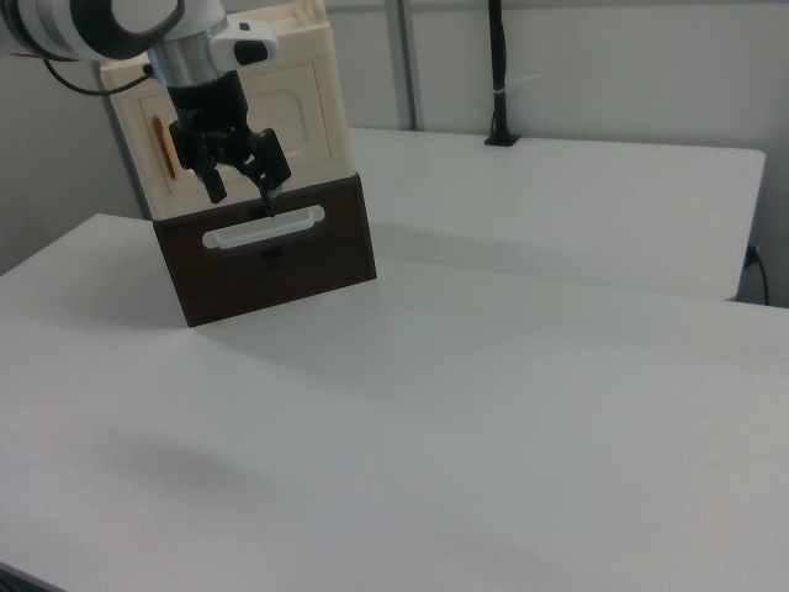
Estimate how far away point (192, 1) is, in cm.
71.6
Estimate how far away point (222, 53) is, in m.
0.748
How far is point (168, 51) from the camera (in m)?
0.733
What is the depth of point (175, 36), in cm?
72.4
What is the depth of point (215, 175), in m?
0.899
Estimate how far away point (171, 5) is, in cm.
67.7
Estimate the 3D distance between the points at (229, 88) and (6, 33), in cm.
20.8
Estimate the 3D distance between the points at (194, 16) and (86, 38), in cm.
11.9
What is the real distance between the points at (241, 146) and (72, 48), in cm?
20.0
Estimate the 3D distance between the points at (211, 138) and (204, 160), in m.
0.034
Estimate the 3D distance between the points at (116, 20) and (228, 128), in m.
0.187
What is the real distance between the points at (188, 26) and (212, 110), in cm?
8.9
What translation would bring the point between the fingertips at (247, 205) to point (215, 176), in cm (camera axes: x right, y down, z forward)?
-4.0, -3.5, 0.6
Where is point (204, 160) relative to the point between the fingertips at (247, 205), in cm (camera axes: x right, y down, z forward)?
-4.2, -4.6, -3.8
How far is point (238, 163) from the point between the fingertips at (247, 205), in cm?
8.0
